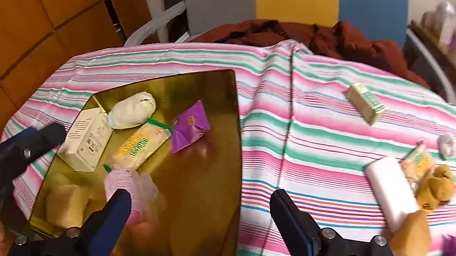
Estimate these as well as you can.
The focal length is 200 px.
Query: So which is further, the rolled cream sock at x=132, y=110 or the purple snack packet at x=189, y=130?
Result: The rolled cream sock
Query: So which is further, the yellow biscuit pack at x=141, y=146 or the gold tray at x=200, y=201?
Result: The yellow biscuit pack
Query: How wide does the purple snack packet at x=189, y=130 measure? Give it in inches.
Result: 1.6 in
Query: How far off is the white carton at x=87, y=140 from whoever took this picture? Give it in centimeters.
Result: 27.5 cm
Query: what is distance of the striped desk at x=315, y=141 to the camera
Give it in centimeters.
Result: 24.1 cm
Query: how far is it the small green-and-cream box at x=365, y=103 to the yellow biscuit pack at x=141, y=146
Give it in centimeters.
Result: 34.7 cm
